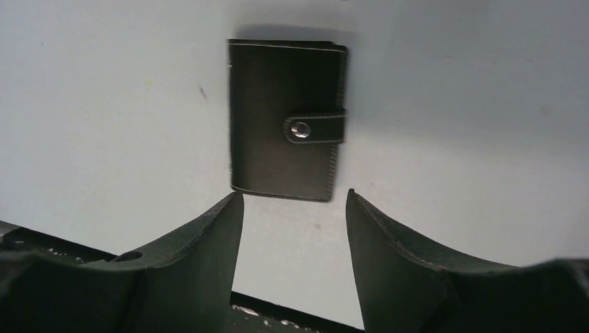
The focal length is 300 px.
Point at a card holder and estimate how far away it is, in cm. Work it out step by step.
Position in the image: (287, 73)
Edges: (284, 197), (288, 41)
Span in the image = sqrt((288 - 284)^2 + (197 - 41)^2) = 156 px
Real span: about 10.6 cm
Distance = focal length * real span / span in the image = 300 * 10.6 / 156 = 20.4 cm
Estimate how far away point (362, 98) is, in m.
0.203
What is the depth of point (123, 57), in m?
0.220
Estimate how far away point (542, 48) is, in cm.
17.9
